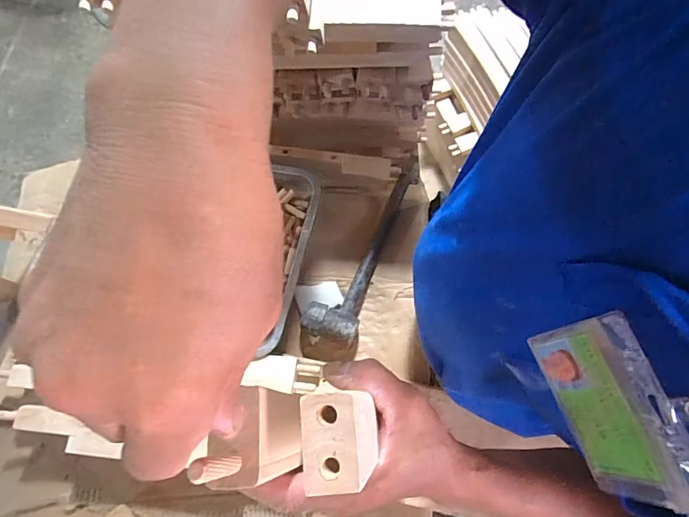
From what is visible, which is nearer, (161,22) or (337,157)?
(161,22)

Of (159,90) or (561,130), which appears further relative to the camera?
(561,130)

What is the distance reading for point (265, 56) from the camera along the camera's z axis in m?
0.151

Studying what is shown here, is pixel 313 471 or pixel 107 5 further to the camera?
pixel 107 5

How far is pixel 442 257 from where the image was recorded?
433 millimetres

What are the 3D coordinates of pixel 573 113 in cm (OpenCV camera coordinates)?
(12.2, -7.7, 22.3)

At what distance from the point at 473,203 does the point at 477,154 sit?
0.043 meters

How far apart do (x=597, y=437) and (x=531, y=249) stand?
119mm

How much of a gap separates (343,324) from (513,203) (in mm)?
358

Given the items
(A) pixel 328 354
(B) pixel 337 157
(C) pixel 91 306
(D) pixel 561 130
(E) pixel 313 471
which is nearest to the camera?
(C) pixel 91 306

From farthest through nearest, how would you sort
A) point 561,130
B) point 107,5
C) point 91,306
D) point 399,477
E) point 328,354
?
point 328,354
point 107,5
point 399,477
point 561,130
point 91,306

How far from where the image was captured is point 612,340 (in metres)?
0.219

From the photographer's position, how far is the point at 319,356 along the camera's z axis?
64.0 cm

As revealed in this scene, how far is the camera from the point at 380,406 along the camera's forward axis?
28.3 cm

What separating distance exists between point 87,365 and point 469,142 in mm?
1179

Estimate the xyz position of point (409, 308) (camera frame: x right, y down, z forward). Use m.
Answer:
(0.099, 0.075, 0.647)

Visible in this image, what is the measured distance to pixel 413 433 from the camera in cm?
28.8

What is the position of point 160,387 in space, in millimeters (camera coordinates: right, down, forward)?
(-55, 39, 132)

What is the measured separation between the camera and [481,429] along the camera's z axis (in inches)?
22.39

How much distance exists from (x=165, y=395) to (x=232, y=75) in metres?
0.101

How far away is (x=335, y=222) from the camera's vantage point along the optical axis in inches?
28.01

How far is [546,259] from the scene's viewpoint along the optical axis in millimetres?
262

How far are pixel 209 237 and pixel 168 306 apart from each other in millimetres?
24
